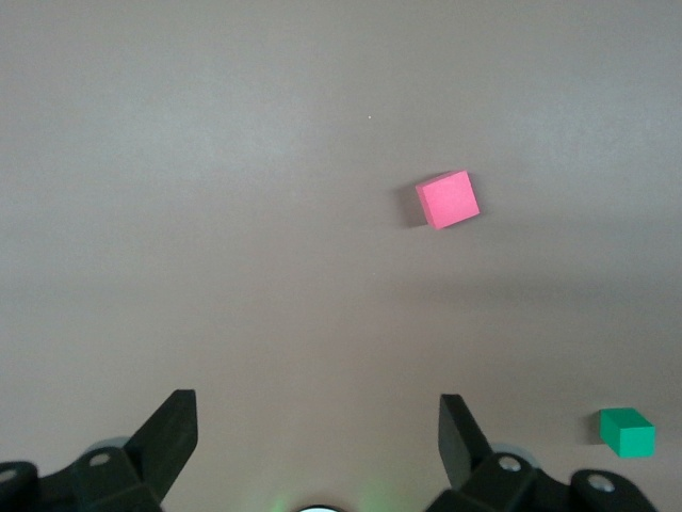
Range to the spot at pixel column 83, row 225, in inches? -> About 24.1 in
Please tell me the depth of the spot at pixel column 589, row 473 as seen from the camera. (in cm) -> About 10.0 cm
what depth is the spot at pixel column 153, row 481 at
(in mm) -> About 122 mm
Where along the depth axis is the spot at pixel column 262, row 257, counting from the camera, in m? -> About 0.613 m
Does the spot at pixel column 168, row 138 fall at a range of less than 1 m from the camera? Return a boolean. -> True
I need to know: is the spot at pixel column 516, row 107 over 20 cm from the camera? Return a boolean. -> True
